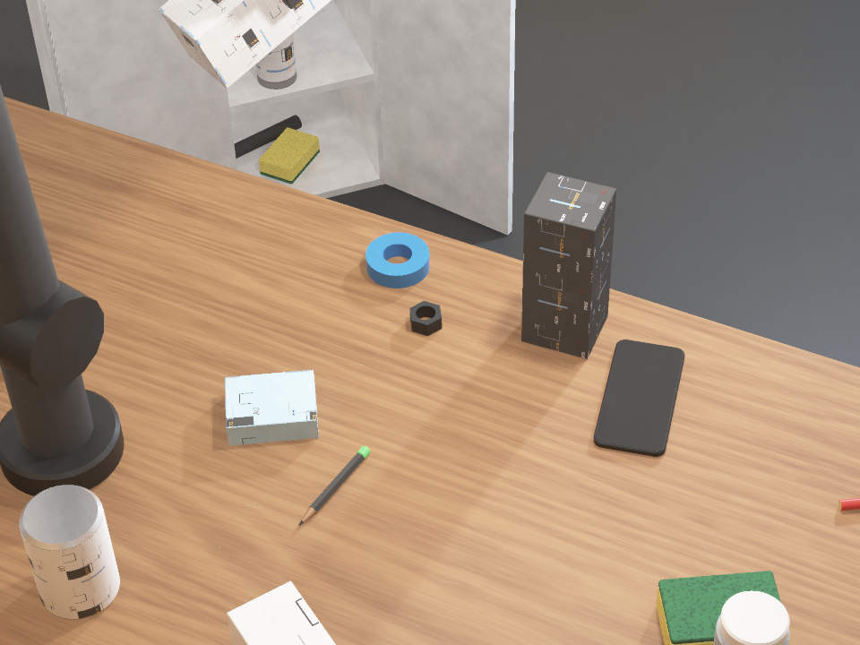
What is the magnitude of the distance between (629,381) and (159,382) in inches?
19.01

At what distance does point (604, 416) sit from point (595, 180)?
4.433 ft

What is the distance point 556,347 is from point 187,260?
42.7 cm

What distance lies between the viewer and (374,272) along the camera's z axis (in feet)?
6.277

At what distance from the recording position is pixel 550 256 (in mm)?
1753

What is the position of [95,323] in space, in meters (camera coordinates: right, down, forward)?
(-0.308, 0.001, 1.626)

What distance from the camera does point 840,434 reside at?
5.749 feet

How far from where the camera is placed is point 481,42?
2.725 metres

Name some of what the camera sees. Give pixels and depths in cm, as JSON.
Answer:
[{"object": "phone", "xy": [640, 398], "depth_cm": 178.2}]

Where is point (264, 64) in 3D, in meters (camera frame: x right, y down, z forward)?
(-0.266, -0.415, 2.849)

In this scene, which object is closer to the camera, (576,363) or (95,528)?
(95,528)

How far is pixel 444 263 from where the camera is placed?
194.1cm

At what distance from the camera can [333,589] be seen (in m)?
1.632

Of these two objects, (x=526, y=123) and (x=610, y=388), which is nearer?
(x=610, y=388)

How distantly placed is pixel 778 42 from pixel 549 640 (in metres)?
2.010

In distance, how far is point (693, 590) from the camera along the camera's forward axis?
157.8 cm

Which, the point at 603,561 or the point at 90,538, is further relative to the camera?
the point at 603,561

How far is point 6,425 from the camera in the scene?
5.703ft
